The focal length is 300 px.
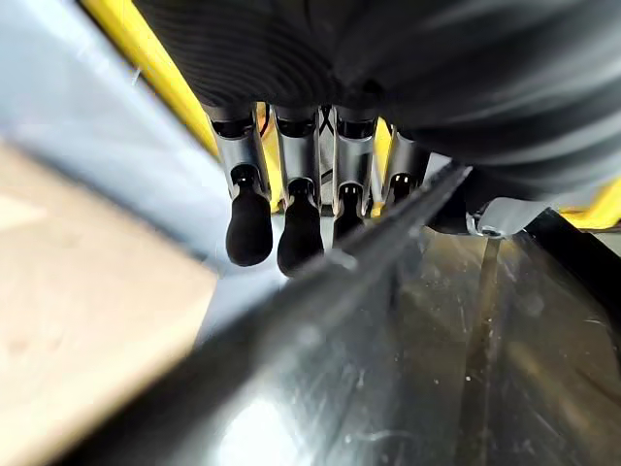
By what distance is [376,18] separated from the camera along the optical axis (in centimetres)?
4.8

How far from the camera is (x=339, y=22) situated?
52mm

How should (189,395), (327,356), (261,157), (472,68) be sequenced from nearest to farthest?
(472,68)
(189,395)
(327,356)
(261,157)

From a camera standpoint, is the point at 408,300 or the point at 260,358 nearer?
the point at 260,358

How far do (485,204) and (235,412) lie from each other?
0.301ft

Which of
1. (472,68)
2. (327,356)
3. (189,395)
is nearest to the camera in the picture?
(472,68)

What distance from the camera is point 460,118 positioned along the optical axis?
58 mm

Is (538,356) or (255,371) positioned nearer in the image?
(255,371)

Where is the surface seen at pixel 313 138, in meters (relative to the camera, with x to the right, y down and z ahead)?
(-0.002, -0.051, 0.140)

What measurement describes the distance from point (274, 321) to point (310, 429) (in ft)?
0.13

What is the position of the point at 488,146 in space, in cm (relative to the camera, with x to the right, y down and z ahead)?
(3.4, -2.1, 6.1)

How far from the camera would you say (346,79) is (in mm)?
65

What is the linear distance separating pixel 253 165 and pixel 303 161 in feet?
0.08

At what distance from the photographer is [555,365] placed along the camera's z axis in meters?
0.13

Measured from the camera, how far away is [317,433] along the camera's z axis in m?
0.09

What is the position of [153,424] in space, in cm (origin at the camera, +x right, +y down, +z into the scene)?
(-3.5, 3.7, 6.5)

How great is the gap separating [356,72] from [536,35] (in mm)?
30

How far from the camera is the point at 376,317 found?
0.372 feet

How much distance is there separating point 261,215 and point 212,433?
8.9 cm

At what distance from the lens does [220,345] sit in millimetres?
79

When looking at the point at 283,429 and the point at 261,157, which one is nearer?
the point at 283,429

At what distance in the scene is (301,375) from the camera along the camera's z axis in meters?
0.09
